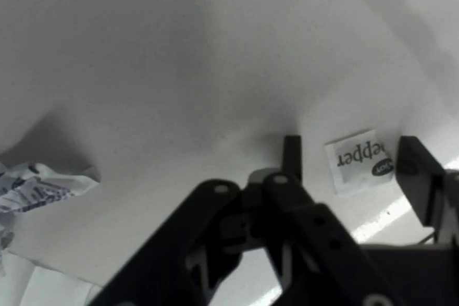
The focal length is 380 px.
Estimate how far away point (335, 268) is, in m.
0.078
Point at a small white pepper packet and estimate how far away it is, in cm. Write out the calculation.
Position in the image: (358, 166)
Edge pixels: (331, 171), (395, 150)
Apparent size = √((395 − 331)² + (171 − 150)²) = 67 px
Real size ≈ 3.0 cm
Depth = focal length × real size ÷ apparent size = 380 × 3.0 ÷ 67 = 17.0 cm
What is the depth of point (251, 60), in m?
0.161
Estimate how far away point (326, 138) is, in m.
0.168
